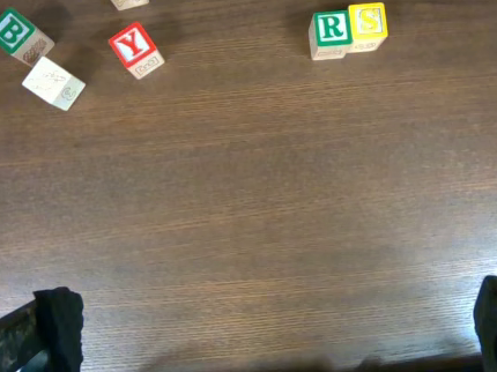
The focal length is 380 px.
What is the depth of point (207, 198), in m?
0.332
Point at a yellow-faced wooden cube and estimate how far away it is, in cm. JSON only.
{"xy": [368, 19], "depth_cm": 31.3}
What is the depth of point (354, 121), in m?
0.340
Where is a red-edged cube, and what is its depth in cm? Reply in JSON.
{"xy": [132, 44], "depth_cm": 30.7}
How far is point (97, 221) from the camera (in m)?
0.328
